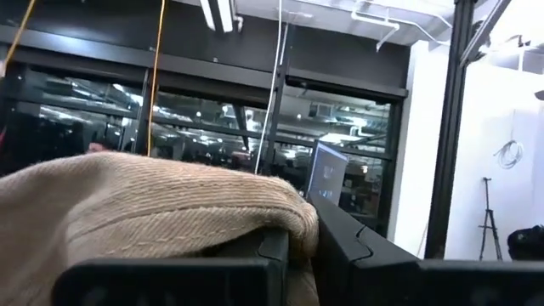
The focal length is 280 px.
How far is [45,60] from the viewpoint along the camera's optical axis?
9.891ft

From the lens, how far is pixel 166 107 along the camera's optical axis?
344.3cm

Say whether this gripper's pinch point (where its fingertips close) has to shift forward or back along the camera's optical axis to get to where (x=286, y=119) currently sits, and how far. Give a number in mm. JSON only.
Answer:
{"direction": "forward", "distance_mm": 3457}

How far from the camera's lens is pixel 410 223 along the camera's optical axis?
3.272 meters

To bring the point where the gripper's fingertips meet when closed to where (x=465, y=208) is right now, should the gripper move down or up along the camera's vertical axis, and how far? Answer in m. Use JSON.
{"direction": "down", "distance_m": 0.597}

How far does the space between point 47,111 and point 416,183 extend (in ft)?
14.482

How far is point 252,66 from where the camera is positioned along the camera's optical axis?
3.392 meters

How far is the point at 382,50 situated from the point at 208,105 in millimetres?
2334

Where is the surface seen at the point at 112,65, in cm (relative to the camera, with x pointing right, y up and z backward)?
(-186.4, 103.2, -314.1)

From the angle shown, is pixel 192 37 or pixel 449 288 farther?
pixel 192 37

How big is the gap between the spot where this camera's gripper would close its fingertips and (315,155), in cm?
124.2

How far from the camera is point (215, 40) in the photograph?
3.325 meters

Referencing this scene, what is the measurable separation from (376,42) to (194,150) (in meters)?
2.718

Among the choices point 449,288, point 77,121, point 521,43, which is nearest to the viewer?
point 449,288

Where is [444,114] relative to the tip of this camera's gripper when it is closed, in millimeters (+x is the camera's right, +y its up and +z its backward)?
(444, 130, -623)

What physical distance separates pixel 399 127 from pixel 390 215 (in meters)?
1.158

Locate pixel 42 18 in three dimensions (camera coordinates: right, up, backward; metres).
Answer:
(-2.540, 1.504, -2.989)

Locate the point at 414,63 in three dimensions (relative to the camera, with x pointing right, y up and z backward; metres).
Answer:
(1.757, 1.160, -3.439)

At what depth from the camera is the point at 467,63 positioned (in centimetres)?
71.9

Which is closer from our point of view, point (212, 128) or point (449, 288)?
point (449, 288)

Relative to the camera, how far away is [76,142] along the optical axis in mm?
3202

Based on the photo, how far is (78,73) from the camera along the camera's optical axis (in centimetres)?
312.2

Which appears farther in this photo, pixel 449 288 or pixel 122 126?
pixel 122 126

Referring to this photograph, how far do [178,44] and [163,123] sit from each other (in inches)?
38.06

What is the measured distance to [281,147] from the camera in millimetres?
3518

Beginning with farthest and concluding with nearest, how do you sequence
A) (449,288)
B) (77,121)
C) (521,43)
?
1. (77,121)
2. (521,43)
3. (449,288)

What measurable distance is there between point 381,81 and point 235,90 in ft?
6.091
